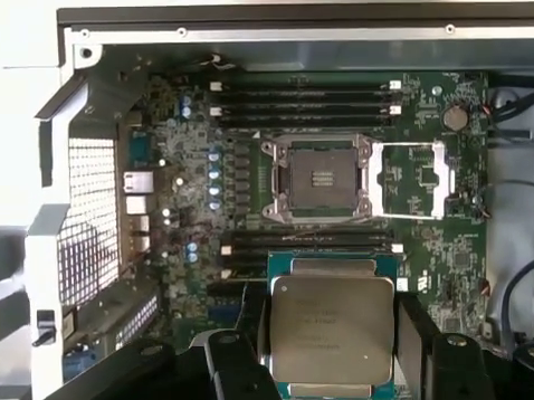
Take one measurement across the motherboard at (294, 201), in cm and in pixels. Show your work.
True size ≈ 27.8 cm
Opposite edges: (158, 203), (481, 199)
Apparent size = sqrt((481 - 158)^2 + (203 - 199)^2) = 323 px
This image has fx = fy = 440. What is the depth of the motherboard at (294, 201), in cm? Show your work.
Distance from the camera = focal length * true size / apparent size = 440 * 27.8 / 323 = 37.9 cm
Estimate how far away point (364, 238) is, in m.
0.38
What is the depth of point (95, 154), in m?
0.31
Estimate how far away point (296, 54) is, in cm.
32.0
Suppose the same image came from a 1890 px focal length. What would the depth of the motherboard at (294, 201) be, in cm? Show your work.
Distance from the camera = focal length * true size / apparent size = 1890 * 27.8 / 323 = 162.7 cm
